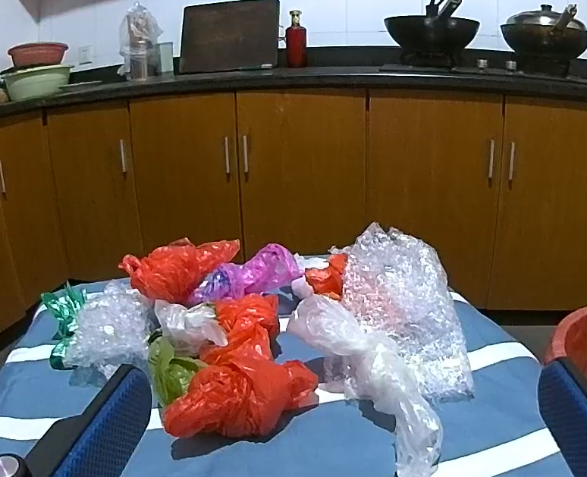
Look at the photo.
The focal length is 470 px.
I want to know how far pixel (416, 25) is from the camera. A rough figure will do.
128 centimetres
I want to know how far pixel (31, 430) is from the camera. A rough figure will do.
35 centimetres
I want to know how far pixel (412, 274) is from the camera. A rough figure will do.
45 centimetres
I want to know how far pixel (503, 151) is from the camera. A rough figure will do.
119 centimetres
